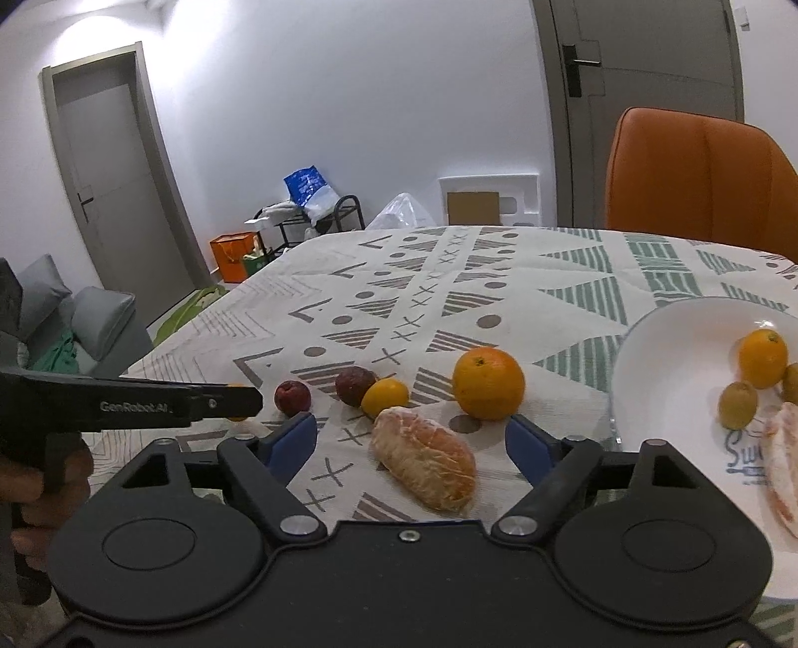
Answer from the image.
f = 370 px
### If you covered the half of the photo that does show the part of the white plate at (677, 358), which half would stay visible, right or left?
left

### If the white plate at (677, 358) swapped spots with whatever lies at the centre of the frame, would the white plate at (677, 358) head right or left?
left

